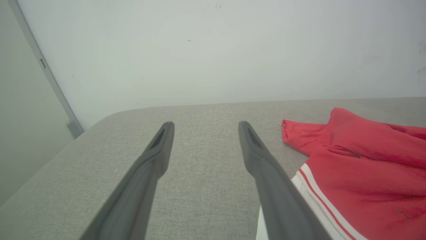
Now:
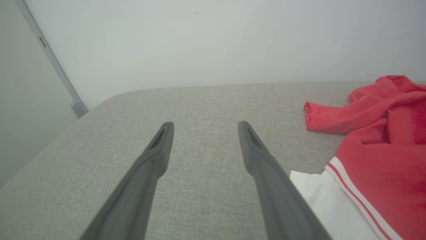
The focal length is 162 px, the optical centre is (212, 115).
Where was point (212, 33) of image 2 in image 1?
[203, 57]
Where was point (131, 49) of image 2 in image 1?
[129, 71]
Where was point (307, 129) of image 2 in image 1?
[283, 142]
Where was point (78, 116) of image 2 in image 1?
[73, 135]
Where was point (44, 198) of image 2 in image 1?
[50, 209]
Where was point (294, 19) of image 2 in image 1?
[274, 46]
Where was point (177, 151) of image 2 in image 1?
[172, 164]
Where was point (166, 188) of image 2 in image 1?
[163, 196]
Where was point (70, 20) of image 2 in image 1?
[71, 44]
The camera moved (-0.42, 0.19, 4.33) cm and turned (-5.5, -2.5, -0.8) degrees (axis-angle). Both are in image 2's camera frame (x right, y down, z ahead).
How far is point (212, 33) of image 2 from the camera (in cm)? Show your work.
Same point in image 1: (203, 57)
Lens distortion: small
With the camera's turn undone = (203, 57) rotated by (5.5, 2.5, 0.8) degrees = (211, 39)
Disparity in y = 39 - 33 = 6 px, too small to triangulate
Depth by eye ≈ 53.5 cm
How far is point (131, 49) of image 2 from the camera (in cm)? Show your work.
Same point in image 1: (129, 71)
Lens distortion: small
With the camera's turn undone = (129, 71) rotated by (5.5, 2.5, 0.8) degrees = (136, 54)
Disparity in x = 136 - 131 = 5 px, too small to triangulate
Depth by eye ≈ 60.0 cm
